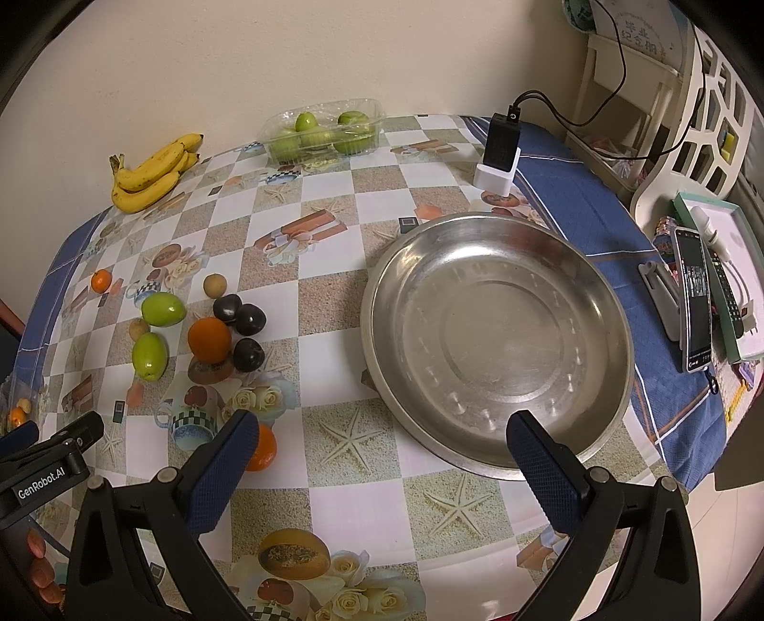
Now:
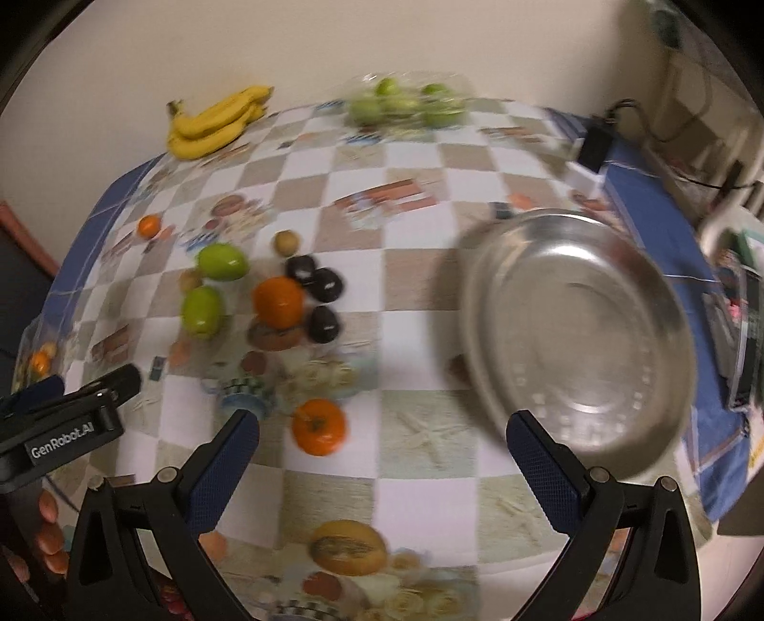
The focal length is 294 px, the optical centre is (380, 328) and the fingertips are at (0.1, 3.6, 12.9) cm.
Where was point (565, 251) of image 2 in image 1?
[471, 251]
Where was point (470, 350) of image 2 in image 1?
[373, 362]
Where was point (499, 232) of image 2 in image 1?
[397, 247]
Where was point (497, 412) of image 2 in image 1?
[407, 415]
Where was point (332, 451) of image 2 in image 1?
[268, 466]
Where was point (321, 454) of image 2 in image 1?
[259, 469]
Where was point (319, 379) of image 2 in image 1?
[250, 404]
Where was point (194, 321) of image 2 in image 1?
[143, 365]
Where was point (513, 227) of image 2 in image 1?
[412, 239]
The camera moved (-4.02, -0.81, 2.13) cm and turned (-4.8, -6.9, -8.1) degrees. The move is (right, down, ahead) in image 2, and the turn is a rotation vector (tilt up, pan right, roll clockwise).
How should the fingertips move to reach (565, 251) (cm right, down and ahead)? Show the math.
Same point in image 1: (471, 251)
Lens distortion: too large to triangulate
Estimated depth ≈ 23.1 cm
Right of the camera ≈ 17.5 cm
Down from the camera ≈ -7.3 cm
From the fingertips = (right, down, depth) - fingertips = (17.5, -7.3, 23.1) - (0.1, 3.6, 12.9) = (17.4, -10.9, 10.2) cm
If I closed now, would that point be between the fingertips? no
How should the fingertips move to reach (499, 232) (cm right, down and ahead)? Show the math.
Same point in image 1: (397, 247)
Lens distortion: too large to triangulate
Estimated depth ≈ 21.1 cm
Right of the camera ≈ 9.4 cm
Down from the camera ≈ -7.6 cm
From the fingertips = (right, down, depth) - fingertips = (9.4, -7.6, 21.1) - (0.1, 3.6, 12.9) = (9.3, -11.2, 8.2) cm
If I closed now, would that point be between the fingertips? no
